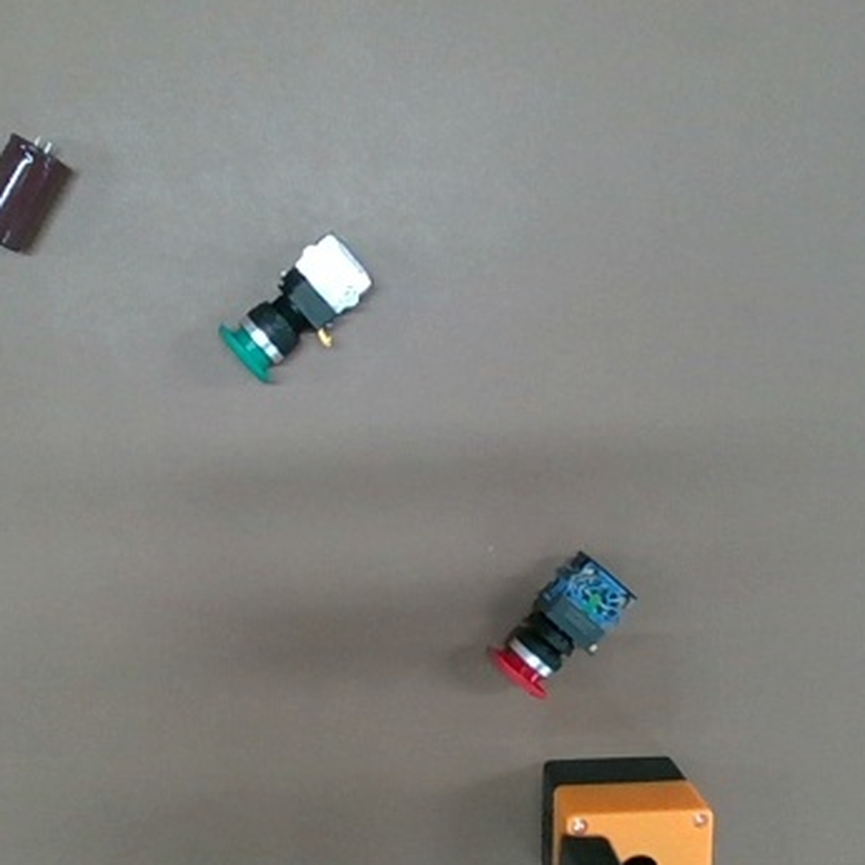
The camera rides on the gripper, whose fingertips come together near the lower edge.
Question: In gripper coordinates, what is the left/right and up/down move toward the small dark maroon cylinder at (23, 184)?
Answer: left by 144 millimetres and up by 178 millimetres

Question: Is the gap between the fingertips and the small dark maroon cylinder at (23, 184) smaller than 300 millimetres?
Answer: no

